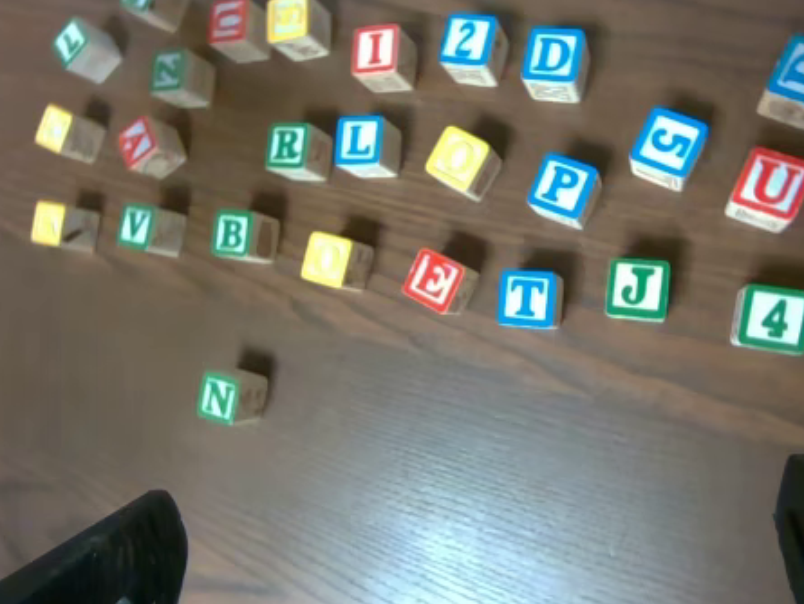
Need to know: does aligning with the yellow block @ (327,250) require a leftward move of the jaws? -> yes
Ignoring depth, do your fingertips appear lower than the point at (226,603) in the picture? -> no
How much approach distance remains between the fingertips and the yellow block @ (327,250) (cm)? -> approximately 26.8 cm
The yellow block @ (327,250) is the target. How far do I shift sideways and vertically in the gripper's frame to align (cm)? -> 8.2 cm to the left, then 4.5 cm down
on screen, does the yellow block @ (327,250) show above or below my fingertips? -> above
